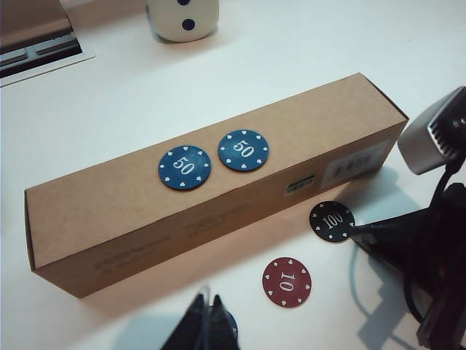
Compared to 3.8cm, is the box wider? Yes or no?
yes
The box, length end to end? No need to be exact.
about 29cm
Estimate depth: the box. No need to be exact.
about 24cm
